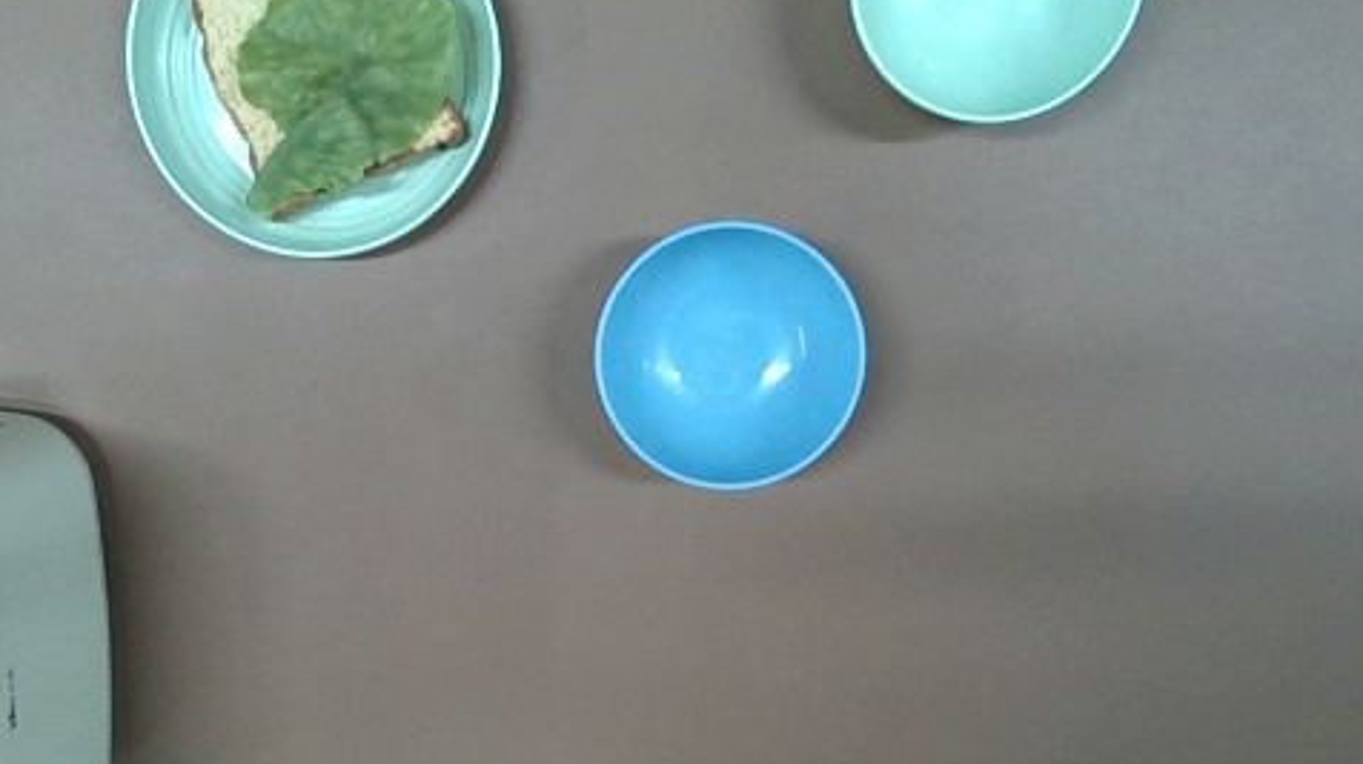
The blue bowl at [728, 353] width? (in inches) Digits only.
5.3
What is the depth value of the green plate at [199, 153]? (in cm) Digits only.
59.8
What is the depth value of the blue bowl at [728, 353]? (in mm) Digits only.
602
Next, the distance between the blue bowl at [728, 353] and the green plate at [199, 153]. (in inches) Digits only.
12.1
